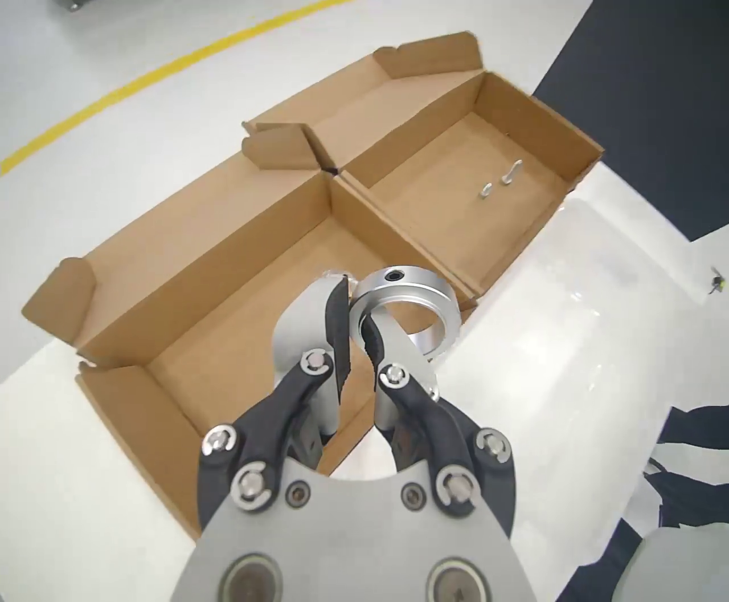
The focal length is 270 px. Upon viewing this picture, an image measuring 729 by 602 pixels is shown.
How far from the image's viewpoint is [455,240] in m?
0.369

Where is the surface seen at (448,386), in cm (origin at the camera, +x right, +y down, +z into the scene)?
(10.6, 9.3, 30.9)

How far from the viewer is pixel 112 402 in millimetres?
226

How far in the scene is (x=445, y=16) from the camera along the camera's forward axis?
1714 mm

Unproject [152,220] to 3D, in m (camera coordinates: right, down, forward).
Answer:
(-0.331, -0.138, 0.431)

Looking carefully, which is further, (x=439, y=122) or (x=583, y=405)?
(x=439, y=122)

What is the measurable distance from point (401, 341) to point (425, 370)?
0.015 metres

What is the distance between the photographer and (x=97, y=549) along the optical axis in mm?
236

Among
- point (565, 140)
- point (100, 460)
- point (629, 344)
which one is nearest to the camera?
point (100, 460)

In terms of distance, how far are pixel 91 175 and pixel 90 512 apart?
1.500m

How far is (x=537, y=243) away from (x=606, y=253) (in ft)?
0.386

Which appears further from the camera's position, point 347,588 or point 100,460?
point 100,460

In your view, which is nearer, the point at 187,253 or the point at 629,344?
the point at 187,253

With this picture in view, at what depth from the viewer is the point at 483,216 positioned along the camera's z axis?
1.262 feet

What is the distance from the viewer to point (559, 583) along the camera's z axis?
0.835 feet

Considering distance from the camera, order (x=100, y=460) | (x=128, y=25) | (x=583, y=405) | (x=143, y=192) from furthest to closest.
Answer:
(x=128, y=25)
(x=143, y=192)
(x=583, y=405)
(x=100, y=460)

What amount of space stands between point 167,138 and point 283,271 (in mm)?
1400

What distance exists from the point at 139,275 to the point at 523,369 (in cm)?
46.0

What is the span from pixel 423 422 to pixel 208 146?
5.116 feet

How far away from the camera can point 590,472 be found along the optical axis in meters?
0.293

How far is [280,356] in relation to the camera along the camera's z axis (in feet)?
0.303

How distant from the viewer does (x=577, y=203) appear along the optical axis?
16.20 inches

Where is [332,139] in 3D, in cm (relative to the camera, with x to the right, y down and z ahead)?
(-3.1, -23.0, 37.5)
